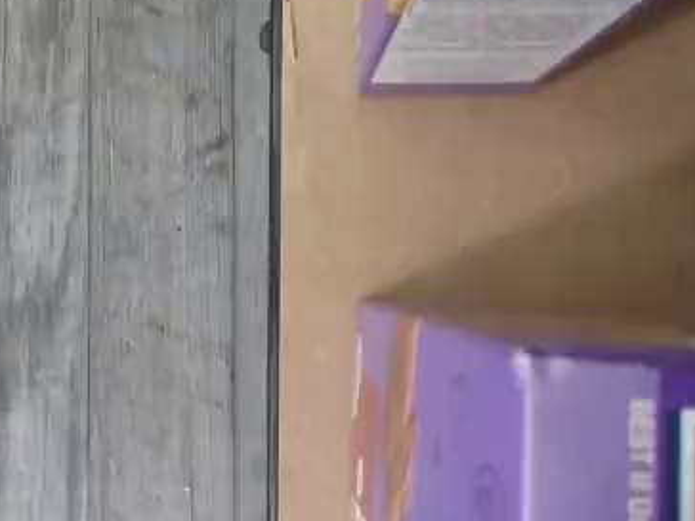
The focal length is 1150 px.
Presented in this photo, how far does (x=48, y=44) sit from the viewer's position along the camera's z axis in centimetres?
37.3

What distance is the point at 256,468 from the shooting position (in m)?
0.377

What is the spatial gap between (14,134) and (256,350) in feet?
0.347

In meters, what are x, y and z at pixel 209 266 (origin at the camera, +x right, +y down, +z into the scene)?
(-0.046, 0.002, 0.376)

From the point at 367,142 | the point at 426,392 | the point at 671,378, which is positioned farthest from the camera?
the point at 367,142

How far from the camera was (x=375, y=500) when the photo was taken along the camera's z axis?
224 mm

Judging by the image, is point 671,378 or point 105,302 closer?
point 671,378

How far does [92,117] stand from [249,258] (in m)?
0.069

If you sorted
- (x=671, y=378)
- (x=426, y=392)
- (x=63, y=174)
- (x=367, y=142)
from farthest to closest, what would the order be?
(x=63, y=174) > (x=367, y=142) > (x=426, y=392) > (x=671, y=378)

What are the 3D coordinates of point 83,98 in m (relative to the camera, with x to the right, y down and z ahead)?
(-0.087, -0.053, 0.374)

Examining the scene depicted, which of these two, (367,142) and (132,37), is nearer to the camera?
(367,142)

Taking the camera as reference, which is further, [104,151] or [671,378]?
[104,151]

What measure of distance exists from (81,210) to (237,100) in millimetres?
63

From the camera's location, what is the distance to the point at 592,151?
31.2cm

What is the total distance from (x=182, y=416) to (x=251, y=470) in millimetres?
28

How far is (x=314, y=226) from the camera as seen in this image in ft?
1.018

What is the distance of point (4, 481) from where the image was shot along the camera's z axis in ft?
1.218

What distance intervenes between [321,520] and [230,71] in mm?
152

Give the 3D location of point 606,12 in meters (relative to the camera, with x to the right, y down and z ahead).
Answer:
(0.047, -0.046, 0.212)

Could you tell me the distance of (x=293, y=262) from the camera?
0.310m

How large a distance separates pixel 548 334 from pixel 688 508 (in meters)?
0.032

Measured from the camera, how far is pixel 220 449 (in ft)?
1.234

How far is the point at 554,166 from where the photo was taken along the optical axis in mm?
311
